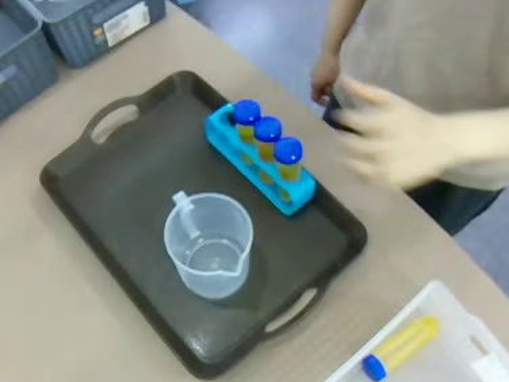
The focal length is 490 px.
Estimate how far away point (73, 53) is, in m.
0.743
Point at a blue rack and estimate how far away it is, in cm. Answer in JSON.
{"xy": [290, 197], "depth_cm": 60.3}
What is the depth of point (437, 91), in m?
0.574
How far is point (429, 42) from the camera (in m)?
0.530
